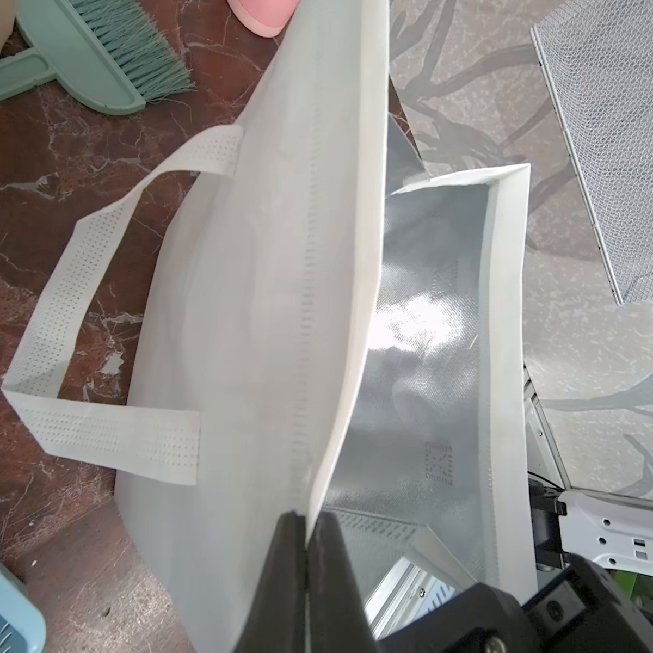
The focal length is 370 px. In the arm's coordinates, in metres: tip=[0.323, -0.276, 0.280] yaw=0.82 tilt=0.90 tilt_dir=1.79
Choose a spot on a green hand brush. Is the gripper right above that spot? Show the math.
Green hand brush: at (81, 63)
Spot straight below the gripper: (276, 518)
Offset right in the picture ≈ -0.069 m
Offset up in the picture ≈ 0.316 m
Picture right, in the arm's axes = (cos(yaw), sin(yaw)) = (cos(0.82), sin(0.82)) = (0.682, 0.731)
Picture up, in the arm's axes = (-sin(yaw), cos(yaw)) = (-0.731, 0.682)
Move = offset right · picture right + offset up · picture up = -0.069 · (0.682, 0.731) + 0.316 · (-0.731, 0.682) = (-0.278, 0.165) m
Target = tip + move = (0.323, -0.276) + (-0.278, 0.165) = (0.045, -0.111) m
Length of the move = √((-0.278)² + 0.165²) = 0.323 m
Lined up (within 0.02 m)? 0.323 ≥ 0.02, so no
